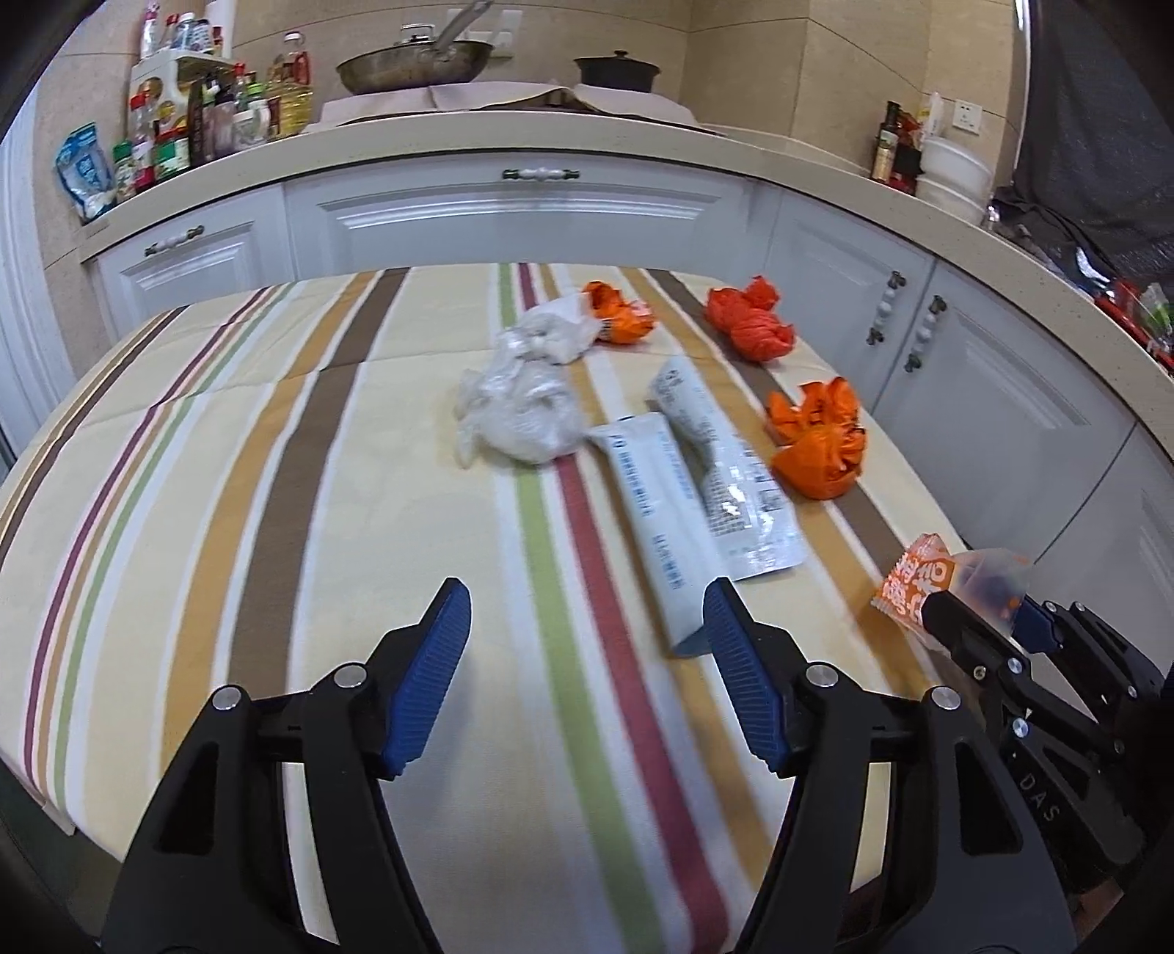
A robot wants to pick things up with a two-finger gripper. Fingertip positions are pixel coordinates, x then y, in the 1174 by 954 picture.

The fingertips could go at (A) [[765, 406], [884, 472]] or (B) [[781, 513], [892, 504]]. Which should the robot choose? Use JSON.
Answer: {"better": "A", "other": "slips"}

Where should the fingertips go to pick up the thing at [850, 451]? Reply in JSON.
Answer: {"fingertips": [[788, 395], [849, 497]]}

